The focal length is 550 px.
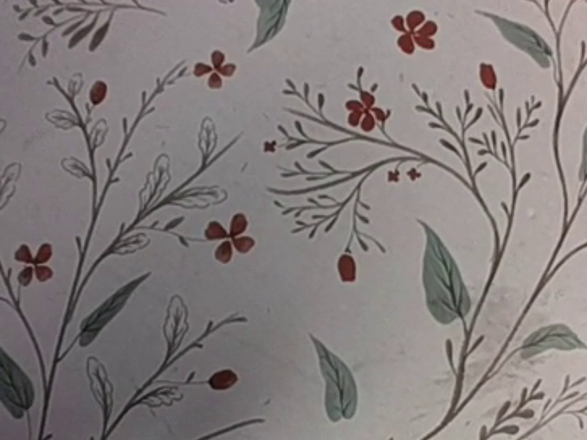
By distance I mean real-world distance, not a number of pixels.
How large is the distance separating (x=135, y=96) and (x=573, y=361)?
6.59 inches

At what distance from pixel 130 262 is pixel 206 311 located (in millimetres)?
27

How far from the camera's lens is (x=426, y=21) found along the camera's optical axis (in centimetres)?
18.0

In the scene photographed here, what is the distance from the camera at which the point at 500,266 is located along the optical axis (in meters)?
0.166

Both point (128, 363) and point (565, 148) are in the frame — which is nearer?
point (128, 363)

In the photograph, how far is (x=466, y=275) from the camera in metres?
0.165

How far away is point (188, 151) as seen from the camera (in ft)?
0.547

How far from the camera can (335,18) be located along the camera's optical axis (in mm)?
178

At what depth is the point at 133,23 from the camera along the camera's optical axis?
173 millimetres

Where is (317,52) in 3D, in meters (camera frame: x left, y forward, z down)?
(-0.008, 0.175, -0.055)

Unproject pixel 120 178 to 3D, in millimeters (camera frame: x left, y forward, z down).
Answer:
(53, 164, -13)

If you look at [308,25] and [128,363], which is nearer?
[128,363]

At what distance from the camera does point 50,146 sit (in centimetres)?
16.5

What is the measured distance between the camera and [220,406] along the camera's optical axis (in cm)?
15.4

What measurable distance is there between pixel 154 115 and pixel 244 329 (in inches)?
2.83

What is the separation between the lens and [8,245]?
159mm

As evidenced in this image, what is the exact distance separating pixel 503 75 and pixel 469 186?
0.044 meters

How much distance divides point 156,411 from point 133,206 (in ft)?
0.203

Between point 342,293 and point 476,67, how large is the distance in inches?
3.56

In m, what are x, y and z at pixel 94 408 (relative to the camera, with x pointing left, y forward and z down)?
(0.061, 0.152, 0.056)
